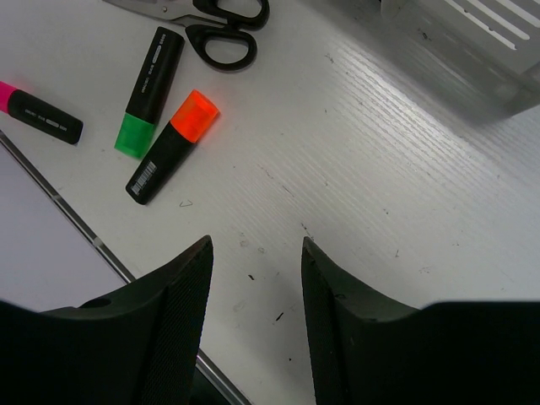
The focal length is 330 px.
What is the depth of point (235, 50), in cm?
25.2
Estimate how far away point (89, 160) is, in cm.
30.4
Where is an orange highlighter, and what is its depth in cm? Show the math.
Pixel: (197, 113)
Edges: (157, 139), (184, 159)
Size in the image = √((184 - 157)² + (159 - 139)²) = 34 px
True size ≈ 2.6 cm
Depth = focal length · true size / size in the image = 330 · 2.6 / 34 = 25.2 cm
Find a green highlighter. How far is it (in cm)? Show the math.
Pixel: (148, 96)
Edges: (128, 154), (171, 31)
Size in the image = √((171 - 128)² + (154 - 31)²) = 130 px
True size ≈ 10.4 cm
Depth = focal length · true size / size in the image = 330 · 10.4 / 130 = 26.4 cm
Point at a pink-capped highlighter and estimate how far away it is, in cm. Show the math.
Pixel: (25, 107)
Edges: (31, 126), (43, 102)
Size in the image = √((43 - 31)² + (126 - 102)²) = 27 px
True size ≈ 2.5 cm
Depth = focal length · true size / size in the image = 330 · 2.5 / 27 = 30.6 cm
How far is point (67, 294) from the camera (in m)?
0.326
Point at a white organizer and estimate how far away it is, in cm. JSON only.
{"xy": [488, 38], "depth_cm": 17.5}
